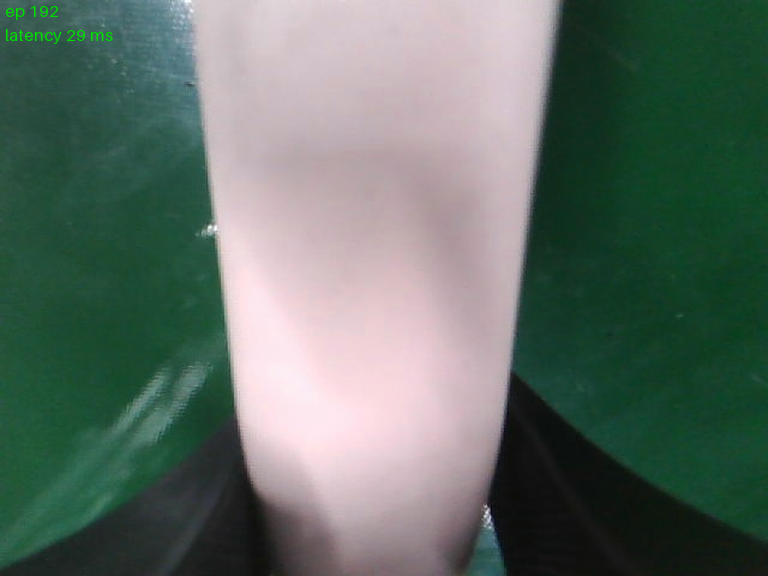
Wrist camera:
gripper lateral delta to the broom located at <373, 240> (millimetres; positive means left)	2
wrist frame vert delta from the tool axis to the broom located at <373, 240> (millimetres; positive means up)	47
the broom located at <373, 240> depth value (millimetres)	77
